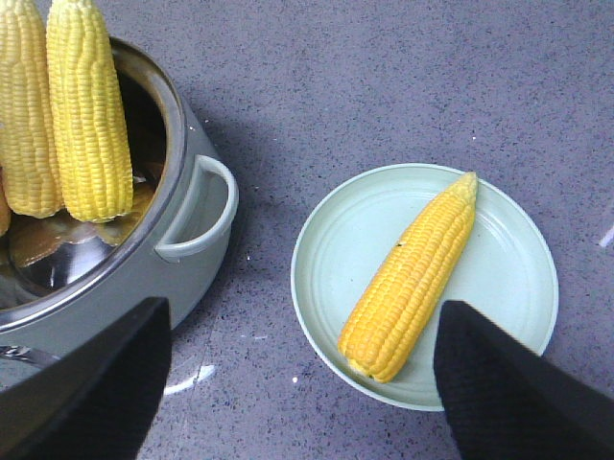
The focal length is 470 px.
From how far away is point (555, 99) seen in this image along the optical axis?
0.461 m

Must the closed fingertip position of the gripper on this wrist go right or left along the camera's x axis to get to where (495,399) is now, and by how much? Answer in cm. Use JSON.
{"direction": "right", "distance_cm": 3.4}

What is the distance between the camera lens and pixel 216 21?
562 millimetres

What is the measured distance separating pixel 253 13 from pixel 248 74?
0.093m

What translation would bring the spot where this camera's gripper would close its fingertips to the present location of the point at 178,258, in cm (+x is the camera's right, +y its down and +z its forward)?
(-8.7, -0.1, 20.0)

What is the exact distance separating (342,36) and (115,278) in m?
0.375

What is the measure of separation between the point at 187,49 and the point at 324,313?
0.352 metres

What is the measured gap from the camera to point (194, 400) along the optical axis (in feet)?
1.206

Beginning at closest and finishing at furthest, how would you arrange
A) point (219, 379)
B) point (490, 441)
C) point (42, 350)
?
point (490, 441) < point (42, 350) < point (219, 379)

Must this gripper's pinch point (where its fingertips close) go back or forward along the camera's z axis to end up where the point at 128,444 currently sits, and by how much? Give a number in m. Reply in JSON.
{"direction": "back", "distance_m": 0.027}

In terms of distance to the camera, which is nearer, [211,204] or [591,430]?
[591,430]

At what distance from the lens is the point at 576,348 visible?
356 millimetres

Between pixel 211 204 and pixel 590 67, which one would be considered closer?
pixel 211 204

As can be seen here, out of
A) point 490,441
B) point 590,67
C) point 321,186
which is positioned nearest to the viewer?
point 490,441

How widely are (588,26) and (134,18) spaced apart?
20.08 inches

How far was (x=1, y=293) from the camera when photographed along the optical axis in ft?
1.238

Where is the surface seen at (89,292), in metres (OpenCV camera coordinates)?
(-0.127, 0.045, 0.277)

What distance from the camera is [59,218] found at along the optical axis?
40.1cm

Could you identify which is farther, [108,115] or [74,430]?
[108,115]

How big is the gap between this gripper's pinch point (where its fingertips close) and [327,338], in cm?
24.4

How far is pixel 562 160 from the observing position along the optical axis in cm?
42.8

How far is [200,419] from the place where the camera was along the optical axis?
361 millimetres

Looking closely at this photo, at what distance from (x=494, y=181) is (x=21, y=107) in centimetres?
37.9

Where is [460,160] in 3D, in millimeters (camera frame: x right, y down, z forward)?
(138, -49, 438)

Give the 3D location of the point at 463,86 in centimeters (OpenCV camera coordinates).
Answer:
(15.4, -12.8, 48.0)

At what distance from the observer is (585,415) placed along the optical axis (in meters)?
0.071
